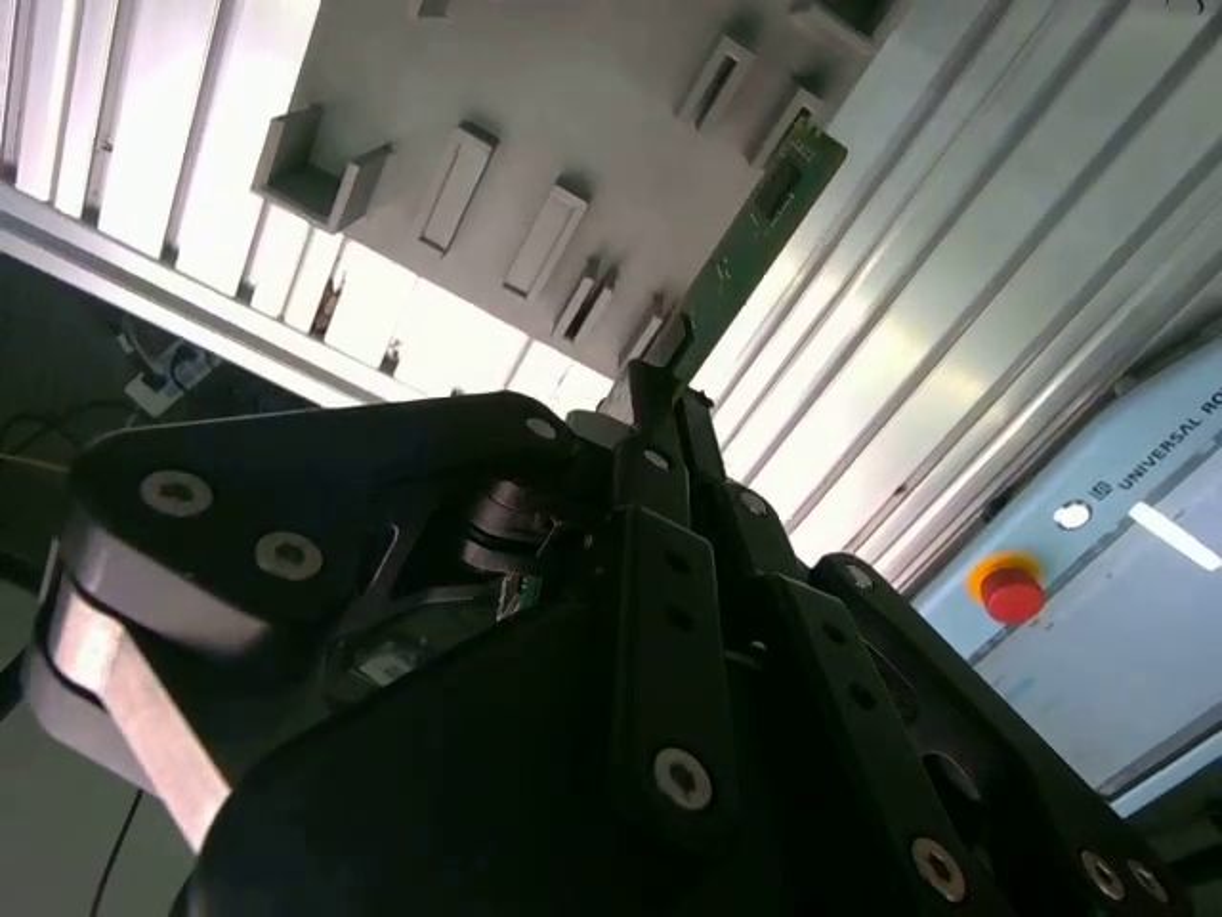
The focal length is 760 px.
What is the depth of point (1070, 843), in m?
0.083
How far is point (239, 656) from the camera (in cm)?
7.0
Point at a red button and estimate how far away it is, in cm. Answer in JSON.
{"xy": [1012, 593], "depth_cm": 38.2}
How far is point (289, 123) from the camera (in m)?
0.303
